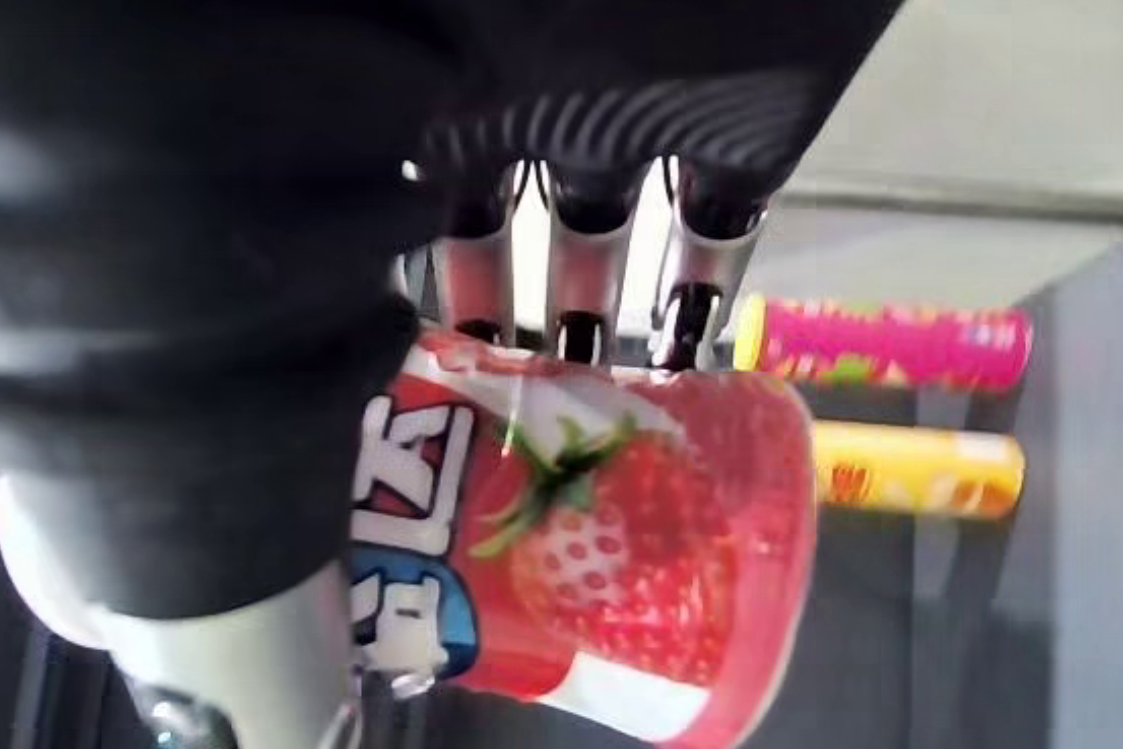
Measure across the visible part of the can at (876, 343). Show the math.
Actual span ≈ 23.5 cm
Opposite edges: (738, 336), (1028, 352)
Span in pixels = sqrt((1028 - 738)^2 + (352 - 336)^2) = 290 px
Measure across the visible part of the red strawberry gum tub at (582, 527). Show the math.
Actual span ≈ 5.6 cm
Opposite edges: (557, 706), (604, 372)
Span in pixels = sqrt((604 - 557)^2 + (706 - 372)^2) = 337 px
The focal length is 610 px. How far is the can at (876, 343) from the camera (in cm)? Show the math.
Distance = focal length * actual span / span in pixels = 610 * 23.5 / 290 = 49.4 cm
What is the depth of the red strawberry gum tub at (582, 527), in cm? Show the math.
Distance = focal length * actual span / span in pixels = 610 * 5.6 / 337 = 10.1 cm
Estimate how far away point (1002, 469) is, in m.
0.508
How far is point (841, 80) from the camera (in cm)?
7.5
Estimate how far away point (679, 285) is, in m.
0.138
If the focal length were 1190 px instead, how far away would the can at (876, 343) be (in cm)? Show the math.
Distance = focal length * actual span / span in pixels = 1190 * 23.5 / 290 = 96.4 cm
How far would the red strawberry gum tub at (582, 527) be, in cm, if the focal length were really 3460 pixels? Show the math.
Distance = focal length * actual span / span in pixels = 3460 * 5.6 / 337 = 57.5 cm
